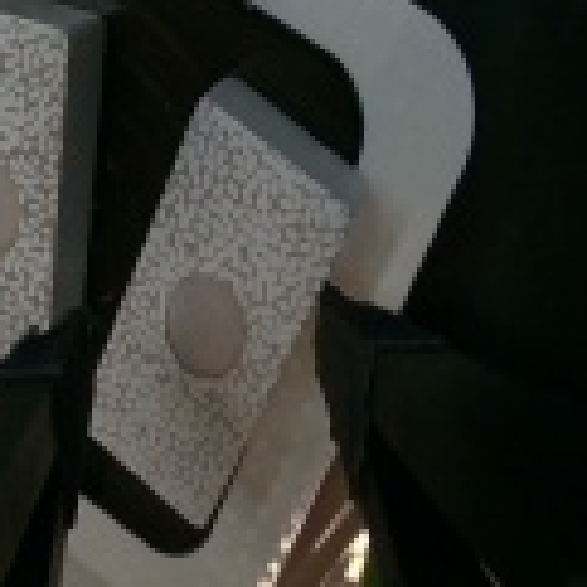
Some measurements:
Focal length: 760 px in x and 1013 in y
Q: The spot at x=254, y=361 is how far from the camera? Tell me briefly.
A: Roughly 167 mm from the viewpoint.
Q: Depth estimate for the spot at x=21, y=230, please. Tell me briefly.
A: Close to 170 mm.
Q: Say the depth of the spot at x=293, y=104. Tell me briefly.
A: Approximately 175 mm.
